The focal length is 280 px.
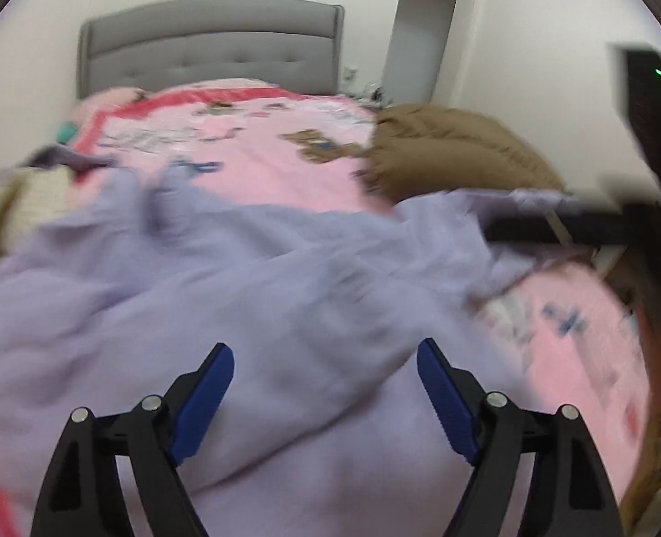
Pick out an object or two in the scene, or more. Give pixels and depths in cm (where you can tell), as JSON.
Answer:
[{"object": "pink bedspread", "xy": [258, 169], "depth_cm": 50.0}, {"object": "lilac jacket", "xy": [250, 287]}]

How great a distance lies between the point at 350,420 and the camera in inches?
6.79

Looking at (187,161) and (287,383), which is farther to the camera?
(187,161)

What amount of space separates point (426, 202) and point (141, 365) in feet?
1.25

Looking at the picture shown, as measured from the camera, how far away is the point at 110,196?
0.724ft

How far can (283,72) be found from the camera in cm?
127.9

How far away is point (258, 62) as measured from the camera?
118.8 centimetres

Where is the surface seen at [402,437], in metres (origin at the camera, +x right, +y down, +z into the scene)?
(0.051, 0.117, 0.167)

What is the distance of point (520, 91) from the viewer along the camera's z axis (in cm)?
157.0

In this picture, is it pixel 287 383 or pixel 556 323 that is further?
pixel 556 323

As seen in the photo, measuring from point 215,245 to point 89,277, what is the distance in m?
0.14

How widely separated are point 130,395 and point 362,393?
16.8 centimetres

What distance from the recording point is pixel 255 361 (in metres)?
0.19

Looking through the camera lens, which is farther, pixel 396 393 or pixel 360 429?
pixel 396 393

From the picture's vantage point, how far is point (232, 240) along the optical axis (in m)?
0.28

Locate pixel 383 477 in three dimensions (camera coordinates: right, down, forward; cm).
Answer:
(3.4, 13.1, 14.1)

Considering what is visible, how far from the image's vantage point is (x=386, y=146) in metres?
0.44

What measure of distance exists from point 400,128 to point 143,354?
518 millimetres
